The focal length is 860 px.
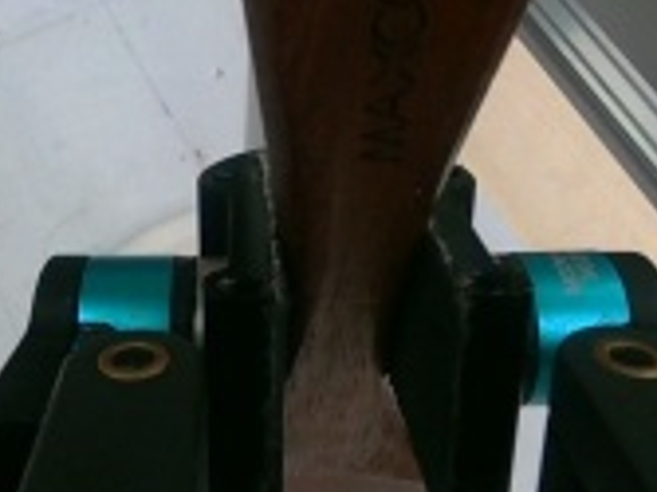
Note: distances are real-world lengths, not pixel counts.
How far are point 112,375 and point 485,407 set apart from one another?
0.113 feet

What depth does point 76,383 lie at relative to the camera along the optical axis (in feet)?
0.205

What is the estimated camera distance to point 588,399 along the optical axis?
0.066 m

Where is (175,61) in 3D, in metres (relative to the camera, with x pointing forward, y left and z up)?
(0.494, 0.091, 0.109)

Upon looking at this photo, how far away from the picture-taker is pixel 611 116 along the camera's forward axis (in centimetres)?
129.5

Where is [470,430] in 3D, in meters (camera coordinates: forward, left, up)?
(0.081, -0.013, -0.017)

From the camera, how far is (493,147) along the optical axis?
0.509 metres

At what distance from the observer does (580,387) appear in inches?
2.64

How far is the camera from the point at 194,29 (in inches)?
19.82

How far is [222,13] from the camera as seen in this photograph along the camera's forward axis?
0.510m

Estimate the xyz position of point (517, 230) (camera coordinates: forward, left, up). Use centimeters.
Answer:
(48.7, -10.3, 1.0)

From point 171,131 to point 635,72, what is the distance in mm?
1027

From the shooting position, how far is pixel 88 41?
49.2cm

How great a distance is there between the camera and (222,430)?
0.079 metres
